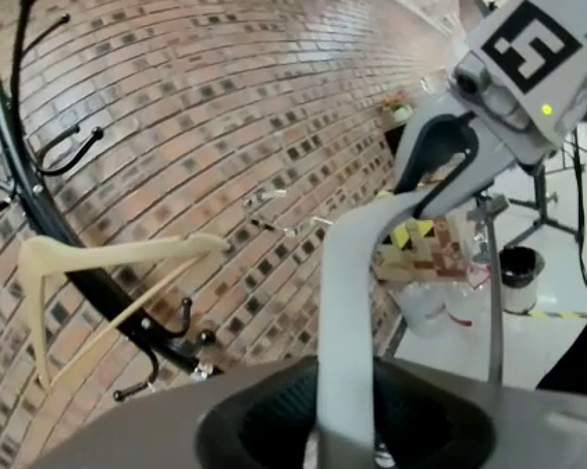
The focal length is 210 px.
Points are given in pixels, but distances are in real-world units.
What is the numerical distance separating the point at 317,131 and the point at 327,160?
12.4 cm

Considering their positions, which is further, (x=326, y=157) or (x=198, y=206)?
(x=326, y=157)

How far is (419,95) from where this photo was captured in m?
1.471

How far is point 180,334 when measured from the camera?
328 mm

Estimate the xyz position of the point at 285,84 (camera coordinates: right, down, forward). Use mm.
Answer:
(-49, -572, 731)

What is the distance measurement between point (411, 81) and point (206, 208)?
1.897 m

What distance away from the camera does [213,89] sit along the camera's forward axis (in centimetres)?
58.8

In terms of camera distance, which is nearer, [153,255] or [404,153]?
[404,153]

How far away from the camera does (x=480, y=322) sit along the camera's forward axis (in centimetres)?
69.5

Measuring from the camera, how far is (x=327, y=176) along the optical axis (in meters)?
0.818

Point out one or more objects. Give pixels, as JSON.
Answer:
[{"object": "rack", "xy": [17, 146]}]

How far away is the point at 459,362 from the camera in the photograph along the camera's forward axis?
728 millimetres

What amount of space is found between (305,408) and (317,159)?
0.815 m

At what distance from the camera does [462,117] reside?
12.9cm

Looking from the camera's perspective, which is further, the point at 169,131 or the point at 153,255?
the point at 169,131

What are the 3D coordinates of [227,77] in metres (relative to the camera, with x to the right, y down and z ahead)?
(-0.231, -0.508, 0.612)

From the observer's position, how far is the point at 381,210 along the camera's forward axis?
13.2 centimetres

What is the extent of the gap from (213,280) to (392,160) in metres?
1.101
